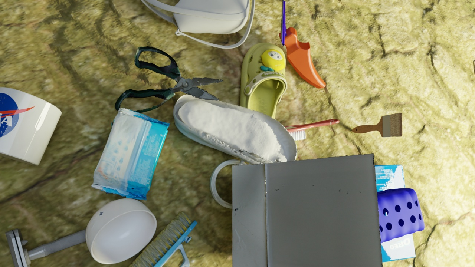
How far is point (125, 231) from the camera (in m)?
0.508
